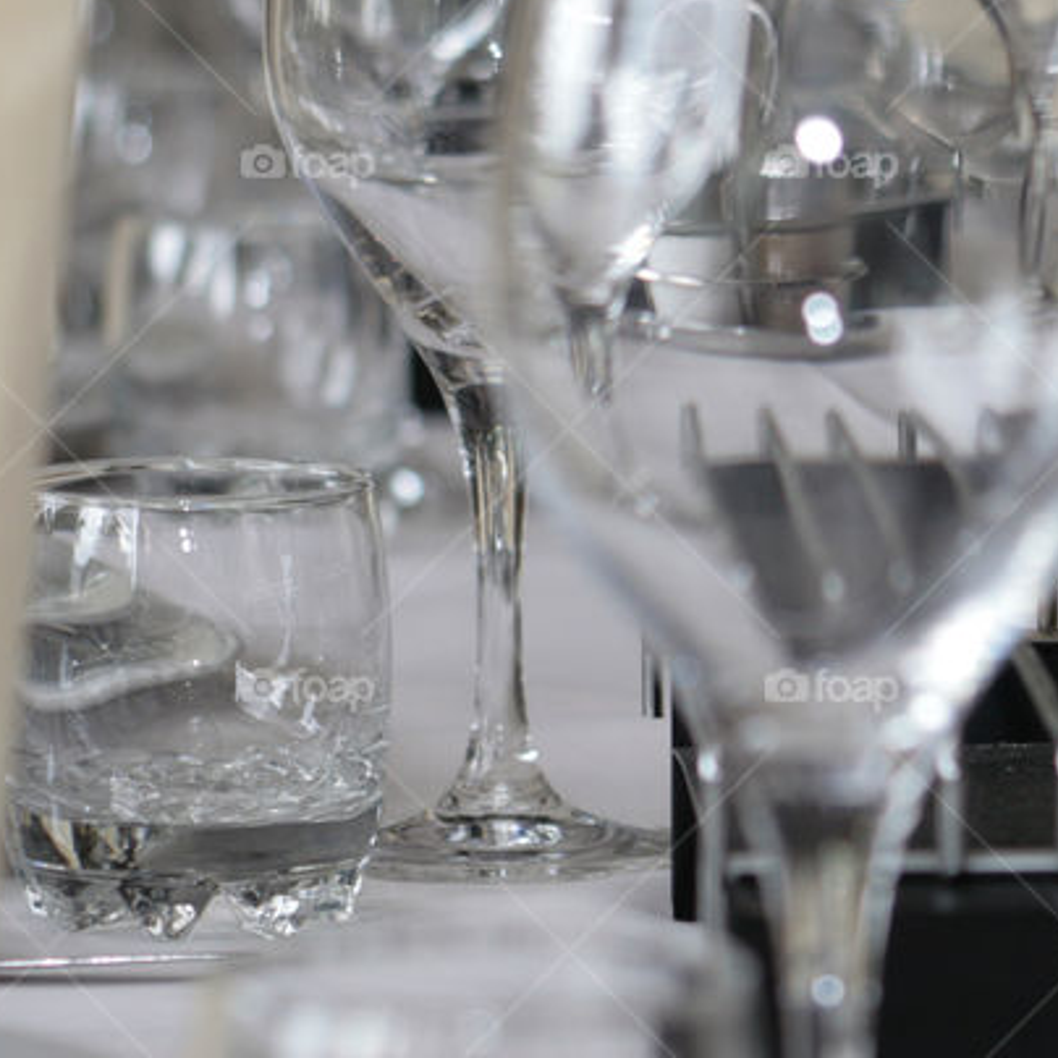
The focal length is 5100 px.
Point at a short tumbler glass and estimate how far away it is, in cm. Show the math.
Location: (200, 695)
Edges: (174, 936), (226, 459)
Span in pixels = √((226 - 174)² + (936 - 459)²) = 480 px
Real span ≈ 8.1 cm
Distance from the camera = focal length × real span / span in pixels = 5100 × 8.1 / 480 = 86.1 cm
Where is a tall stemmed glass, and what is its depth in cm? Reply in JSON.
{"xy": [430, 161], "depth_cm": 89.5}
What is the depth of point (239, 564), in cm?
86.8
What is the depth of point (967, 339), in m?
0.67
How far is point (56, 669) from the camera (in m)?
0.86
